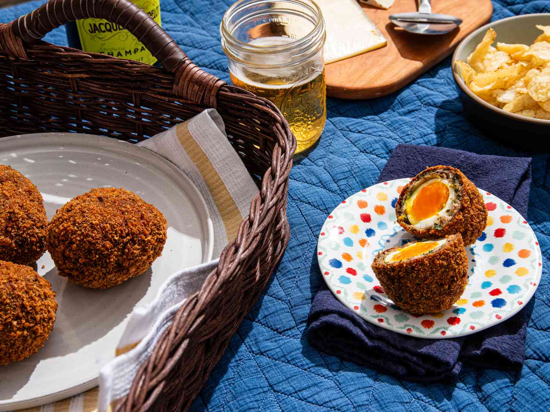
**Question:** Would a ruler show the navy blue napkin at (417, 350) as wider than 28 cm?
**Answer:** Nope

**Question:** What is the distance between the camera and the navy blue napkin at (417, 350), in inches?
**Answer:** 23.4 in

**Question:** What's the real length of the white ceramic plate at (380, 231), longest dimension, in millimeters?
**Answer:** 168 mm

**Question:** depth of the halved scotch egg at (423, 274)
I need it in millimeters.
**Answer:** 597 mm

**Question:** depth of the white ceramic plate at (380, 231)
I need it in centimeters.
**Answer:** 67.9 cm

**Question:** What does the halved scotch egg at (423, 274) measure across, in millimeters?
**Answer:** 63 mm

